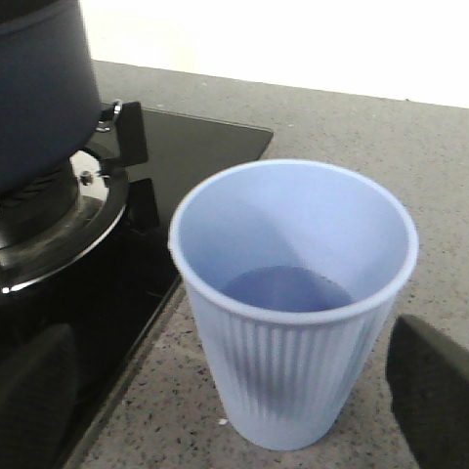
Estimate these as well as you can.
Question: left or right to line up w/ the pot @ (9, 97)?
Answer: left

Question: What is the vertical displacement of the pot from the gripper axis in the end effector's frame in cm?
Answer: 4.7 centimetres up

Question: Along the approach axis only, how far from the fingertips to the pot in cm?
Answer: 14.0 centimetres

